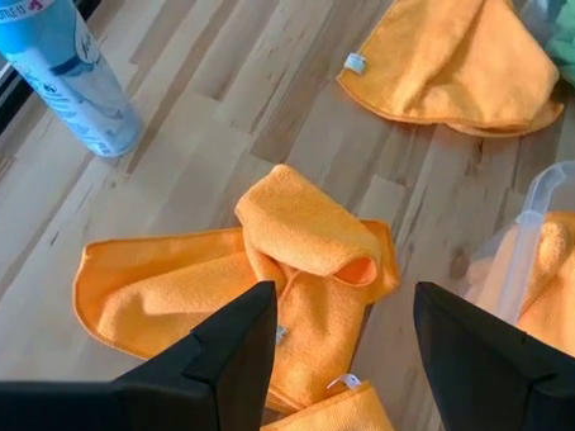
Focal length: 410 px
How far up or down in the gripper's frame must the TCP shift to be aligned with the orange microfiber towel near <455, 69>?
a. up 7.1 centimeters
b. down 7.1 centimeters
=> a
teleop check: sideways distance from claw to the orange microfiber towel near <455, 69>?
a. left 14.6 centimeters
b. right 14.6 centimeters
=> b
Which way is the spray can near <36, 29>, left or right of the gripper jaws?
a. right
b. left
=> b
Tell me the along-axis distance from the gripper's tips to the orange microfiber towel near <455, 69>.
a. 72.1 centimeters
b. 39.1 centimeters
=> b
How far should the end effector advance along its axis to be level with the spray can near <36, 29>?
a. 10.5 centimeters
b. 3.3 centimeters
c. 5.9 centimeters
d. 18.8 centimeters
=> d
